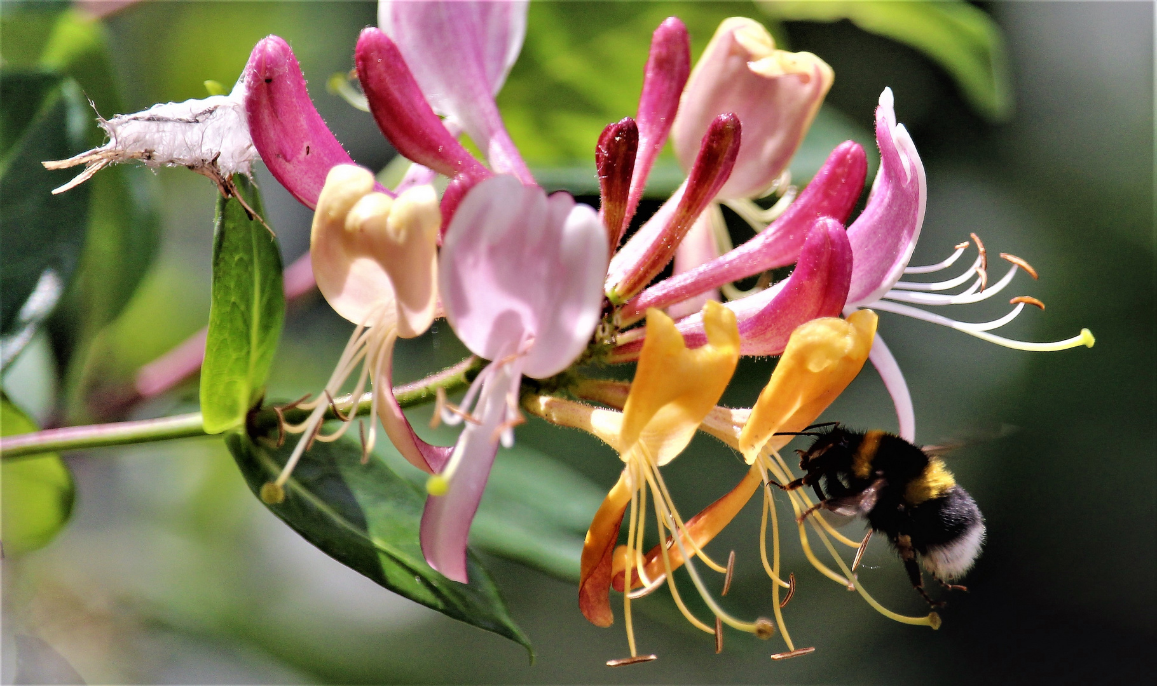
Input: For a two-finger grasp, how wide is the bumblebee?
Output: 0.4 inches.
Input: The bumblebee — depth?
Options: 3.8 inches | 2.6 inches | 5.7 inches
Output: 3.8 inches
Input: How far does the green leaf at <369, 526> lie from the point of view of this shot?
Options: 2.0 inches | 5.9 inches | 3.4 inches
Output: 3.4 inches
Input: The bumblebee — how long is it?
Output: 0.6 inches.
